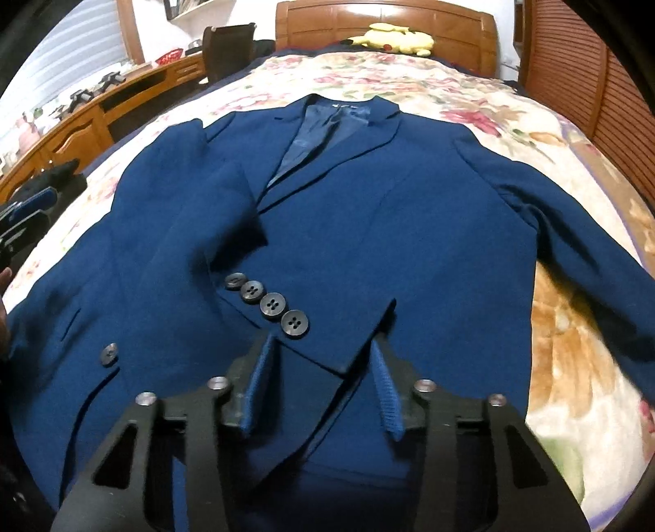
| point [113, 295] depth from viewpoint | 15.1 cm. |
| point [210, 86] depth from viewpoint | 86.8 cm. |
| point [362, 251] depth from viewpoint | 16.1 cm. |
| point [202, 301] depth from viewpoint | 12.5 cm. |
| point [200, 306] depth from viewpoint | 12.2 cm. |
| point [164, 224] depth from viewpoint | 19.1 cm. |
| point [484, 183] distance from lens | 16.8 cm. |
| point [362, 251] → point [210, 86] length | 123.8 cm. |
